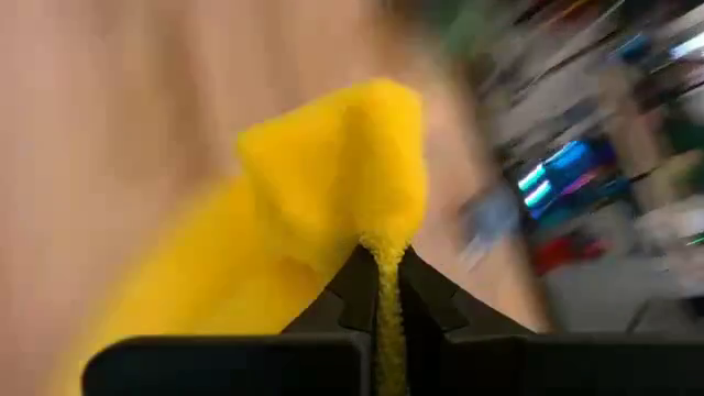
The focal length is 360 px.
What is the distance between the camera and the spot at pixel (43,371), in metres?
0.165 metres
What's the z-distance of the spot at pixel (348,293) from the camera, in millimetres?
70 millimetres
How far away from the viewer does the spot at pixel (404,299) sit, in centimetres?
8.1 centimetres
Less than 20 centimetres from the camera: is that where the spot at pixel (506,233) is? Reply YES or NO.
NO
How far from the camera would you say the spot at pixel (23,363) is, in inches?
6.4 inches
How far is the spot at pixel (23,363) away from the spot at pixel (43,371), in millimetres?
9 millimetres
